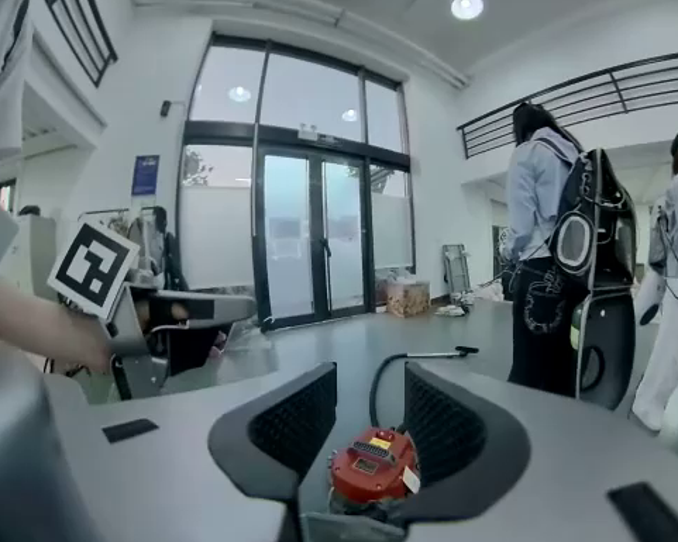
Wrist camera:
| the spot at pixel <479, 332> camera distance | 224.7 cm |
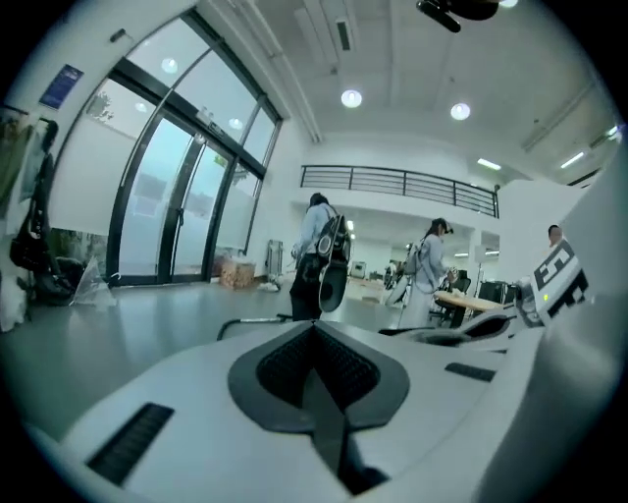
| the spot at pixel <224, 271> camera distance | 279.8 cm |
